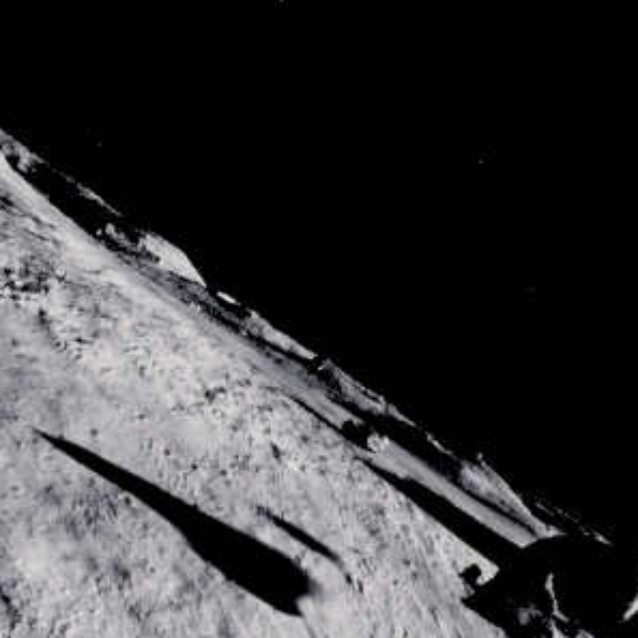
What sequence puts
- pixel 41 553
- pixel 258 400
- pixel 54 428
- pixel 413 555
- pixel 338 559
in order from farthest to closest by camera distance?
pixel 258 400
pixel 413 555
pixel 338 559
pixel 54 428
pixel 41 553

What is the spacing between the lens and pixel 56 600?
9.69 m

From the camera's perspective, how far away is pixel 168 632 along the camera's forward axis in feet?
35.2

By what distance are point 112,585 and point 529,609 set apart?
12.0 m

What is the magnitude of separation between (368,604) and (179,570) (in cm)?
742

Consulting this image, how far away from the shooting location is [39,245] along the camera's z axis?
27780mm

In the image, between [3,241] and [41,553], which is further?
[3,241]

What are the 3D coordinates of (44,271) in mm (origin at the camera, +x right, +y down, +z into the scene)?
(-8412, -1155, 24395)

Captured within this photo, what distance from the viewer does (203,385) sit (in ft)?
85.6

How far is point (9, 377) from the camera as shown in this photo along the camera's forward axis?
15627mm

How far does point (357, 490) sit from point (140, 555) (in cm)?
1751

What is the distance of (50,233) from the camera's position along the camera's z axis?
32.6 meters

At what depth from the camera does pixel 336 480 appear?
28.0 metres

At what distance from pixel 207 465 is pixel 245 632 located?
7.32 m

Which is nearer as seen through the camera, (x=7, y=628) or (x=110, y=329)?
(x=7, y=628)

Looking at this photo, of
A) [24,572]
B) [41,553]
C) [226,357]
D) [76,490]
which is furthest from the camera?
[226,357]

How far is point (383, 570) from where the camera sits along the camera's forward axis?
2198 cm

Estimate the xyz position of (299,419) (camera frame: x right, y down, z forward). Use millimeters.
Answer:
(-776, 5138, 33885)

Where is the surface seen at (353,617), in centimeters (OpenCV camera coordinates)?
(86, 762, 1658)

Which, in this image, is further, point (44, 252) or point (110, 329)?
point (44, 252)

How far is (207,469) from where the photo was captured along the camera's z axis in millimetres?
18950

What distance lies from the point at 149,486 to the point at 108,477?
116 cm

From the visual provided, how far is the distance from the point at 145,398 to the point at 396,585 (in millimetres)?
9746
